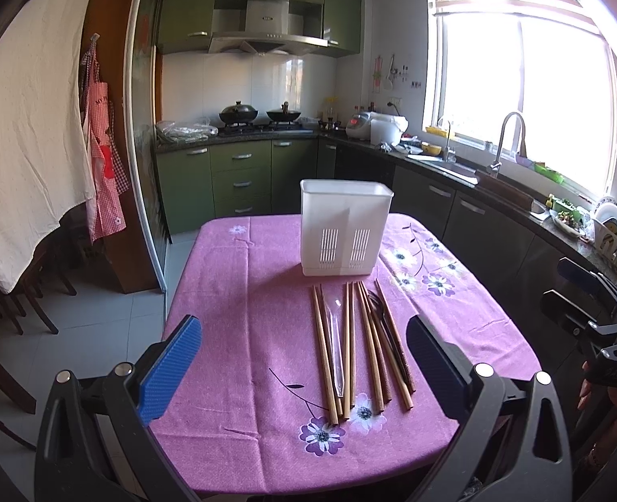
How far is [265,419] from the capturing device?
223mm

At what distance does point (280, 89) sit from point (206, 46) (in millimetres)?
861

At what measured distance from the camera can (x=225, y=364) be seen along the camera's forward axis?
11.02 inches

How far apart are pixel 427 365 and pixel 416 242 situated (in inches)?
21.02

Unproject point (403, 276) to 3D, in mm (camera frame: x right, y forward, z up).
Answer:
(184, 453, -50)

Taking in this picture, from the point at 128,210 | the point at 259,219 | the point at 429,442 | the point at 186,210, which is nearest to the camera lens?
the point at 429,442

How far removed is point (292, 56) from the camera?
6.131 feet

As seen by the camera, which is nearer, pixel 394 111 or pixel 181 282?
pixel 181 282

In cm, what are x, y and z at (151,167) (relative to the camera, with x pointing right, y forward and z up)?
(-109.4, 140.7, 58.2)

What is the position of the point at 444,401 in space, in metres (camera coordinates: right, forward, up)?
(0.051, 0.069, -0.056)

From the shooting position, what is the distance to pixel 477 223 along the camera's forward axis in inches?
33.05

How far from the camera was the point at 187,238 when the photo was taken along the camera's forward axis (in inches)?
73.54

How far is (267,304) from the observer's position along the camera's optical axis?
0.377 meters

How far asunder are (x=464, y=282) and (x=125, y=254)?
1552 millimetres

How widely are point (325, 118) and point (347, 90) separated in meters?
0.371

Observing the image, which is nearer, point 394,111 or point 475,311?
point 475,311

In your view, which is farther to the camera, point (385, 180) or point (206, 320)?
point (385, 180)

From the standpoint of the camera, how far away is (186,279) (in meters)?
0.411

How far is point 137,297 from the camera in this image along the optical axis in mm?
1276

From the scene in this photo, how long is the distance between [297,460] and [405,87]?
2.179 m

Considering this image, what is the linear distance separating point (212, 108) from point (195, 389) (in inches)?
88.94

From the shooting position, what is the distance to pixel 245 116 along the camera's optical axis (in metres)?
1.723

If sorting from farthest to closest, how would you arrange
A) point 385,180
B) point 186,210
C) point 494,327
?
point 186,210, point 385,180, point 494,327
